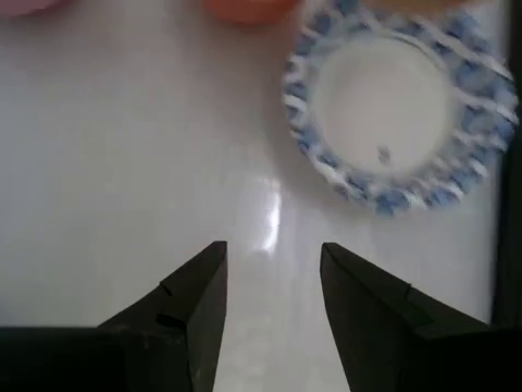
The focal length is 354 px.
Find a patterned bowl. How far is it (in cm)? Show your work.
Location: (399, 109)
Endpoints: (284, 99), (517, 121)
Size in the image = √((517 − 284)² + (121 − 99)²) = 234 px
True size ≈ 19.8 cm
Distance from the camera = focal length × true size ÷ size in the image = 354 × 19.8 ÷ 234 = 30.0 cm
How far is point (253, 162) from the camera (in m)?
0.334
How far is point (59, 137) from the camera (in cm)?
31.6
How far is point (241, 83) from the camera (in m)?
0.342
